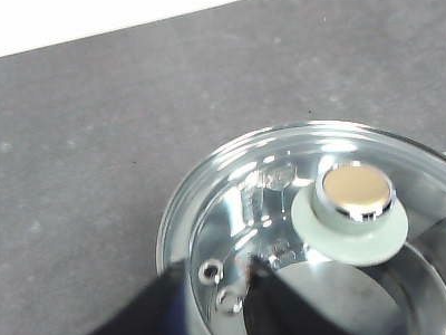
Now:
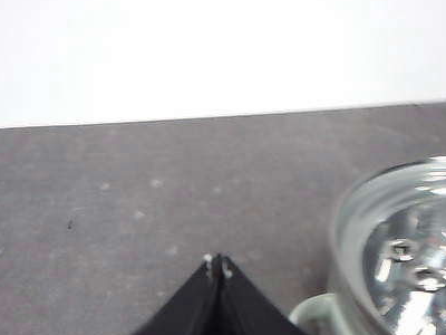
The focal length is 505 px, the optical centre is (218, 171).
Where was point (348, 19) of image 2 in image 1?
out of view
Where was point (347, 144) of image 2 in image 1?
[195, 62]
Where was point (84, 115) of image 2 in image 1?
out of view
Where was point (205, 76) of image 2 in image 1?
[34, 3]
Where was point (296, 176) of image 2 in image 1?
[148, 112]
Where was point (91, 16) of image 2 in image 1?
out of view
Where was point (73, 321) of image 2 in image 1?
out of view
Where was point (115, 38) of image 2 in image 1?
out of view
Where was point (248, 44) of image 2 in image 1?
out of view
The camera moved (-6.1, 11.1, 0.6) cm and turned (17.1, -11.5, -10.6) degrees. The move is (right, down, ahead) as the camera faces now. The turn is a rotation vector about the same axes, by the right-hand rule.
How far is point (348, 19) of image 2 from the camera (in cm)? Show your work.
In image 1: out of view, so can't triangulate
Depth ≈ 78.0 cm
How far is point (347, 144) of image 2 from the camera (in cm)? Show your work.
In image 1: (195, 62)
Lens distortion: small
Corrected for the turn = (195, 62) rotated by (-17.1, 11.5, 10.6) degrees = (303, 221)
Disparity in y = 221 − 144 = 77 px
Pixels from centre = 221 − 171 = 50 px
Depth = (focal length × move down − pixels from centre × move ahead) / disparity = (505 × 11.1 − 50 × 0.6) / 77 = (5605.5 − 30) / 77 = 5575.5 / 77 = 72.4 cm
